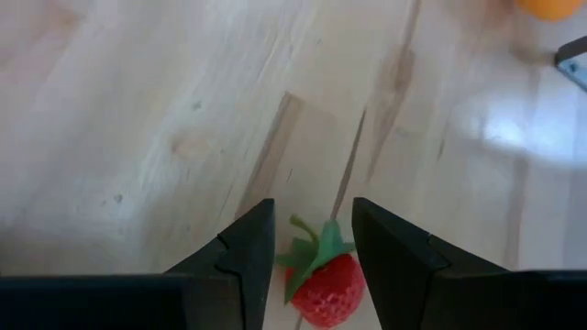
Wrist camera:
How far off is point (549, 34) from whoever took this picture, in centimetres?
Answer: Its depth is about 23.6 centimetres.
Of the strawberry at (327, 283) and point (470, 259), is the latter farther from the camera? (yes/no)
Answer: No.
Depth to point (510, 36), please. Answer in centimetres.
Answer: Looks like 21.8 centimetres.
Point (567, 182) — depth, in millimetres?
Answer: Roughly 216 millimetres.
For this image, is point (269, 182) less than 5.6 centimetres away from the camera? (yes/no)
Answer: No.
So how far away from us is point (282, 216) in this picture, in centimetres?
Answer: Looks like 13.7 centimetres.
